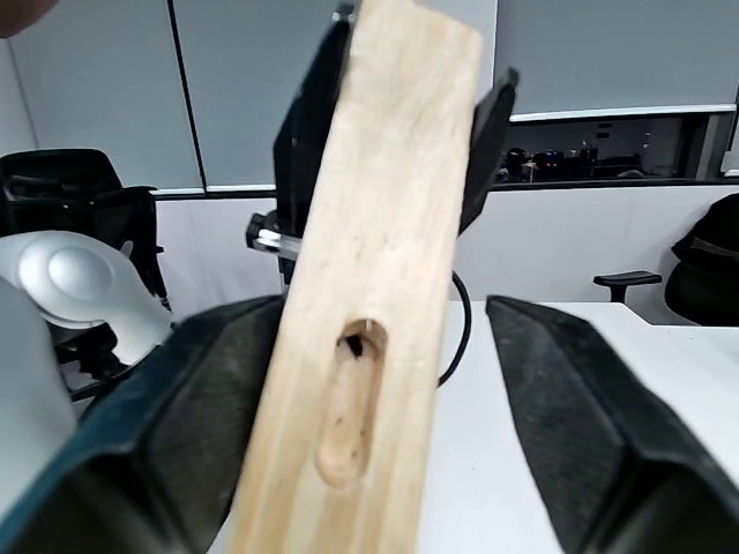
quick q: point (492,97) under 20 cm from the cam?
Yep.
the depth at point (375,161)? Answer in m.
Around 0.092 m.
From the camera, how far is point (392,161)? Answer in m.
The camera is 0.093 m from point (392,161).
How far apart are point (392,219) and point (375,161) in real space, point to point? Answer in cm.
Just about 1.7 cm.
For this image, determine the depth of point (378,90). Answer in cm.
The camera is 9.7 cm from point (378,90).
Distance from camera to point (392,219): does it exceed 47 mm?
Yep.
